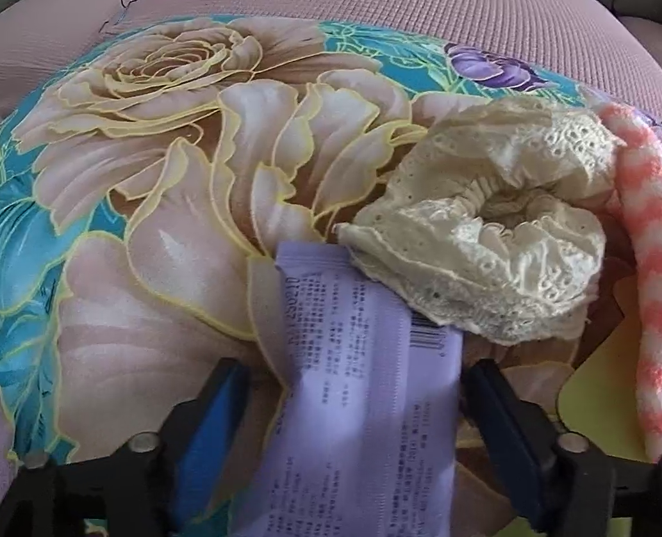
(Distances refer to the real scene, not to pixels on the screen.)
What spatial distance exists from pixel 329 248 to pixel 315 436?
59 mm

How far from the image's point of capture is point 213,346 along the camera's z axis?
0.122 metres

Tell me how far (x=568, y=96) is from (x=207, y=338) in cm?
26.1

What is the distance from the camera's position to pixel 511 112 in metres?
0.112

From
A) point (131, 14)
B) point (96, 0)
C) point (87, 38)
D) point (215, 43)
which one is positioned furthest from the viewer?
point (96, 0)

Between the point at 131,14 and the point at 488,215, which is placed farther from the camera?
the point at 131,14

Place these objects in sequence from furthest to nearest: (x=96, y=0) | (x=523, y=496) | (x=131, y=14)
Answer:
(x=96, y=0) → (x=131, y=14) → (x=523, y=496)

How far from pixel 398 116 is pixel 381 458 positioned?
15.9cm

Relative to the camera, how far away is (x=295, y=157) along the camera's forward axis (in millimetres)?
168

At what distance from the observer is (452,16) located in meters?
0.290

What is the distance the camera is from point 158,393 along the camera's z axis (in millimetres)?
114

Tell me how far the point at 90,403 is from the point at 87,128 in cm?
15.5

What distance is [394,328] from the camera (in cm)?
10.7

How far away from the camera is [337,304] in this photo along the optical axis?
0.107m

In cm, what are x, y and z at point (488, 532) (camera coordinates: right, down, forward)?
(4.6, 8.0, 9.2)

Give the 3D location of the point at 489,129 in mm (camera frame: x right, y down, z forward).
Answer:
(51, -45, 115)

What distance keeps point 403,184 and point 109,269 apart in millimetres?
116

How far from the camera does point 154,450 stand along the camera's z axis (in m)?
0.071

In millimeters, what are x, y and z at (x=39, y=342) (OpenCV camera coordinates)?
(-116, 29, 123)

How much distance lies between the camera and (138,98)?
0.199 metres

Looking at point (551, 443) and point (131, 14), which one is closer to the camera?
point (551, 443)

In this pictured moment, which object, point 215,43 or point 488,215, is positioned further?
point 215,43

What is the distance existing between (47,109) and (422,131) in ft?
0.810
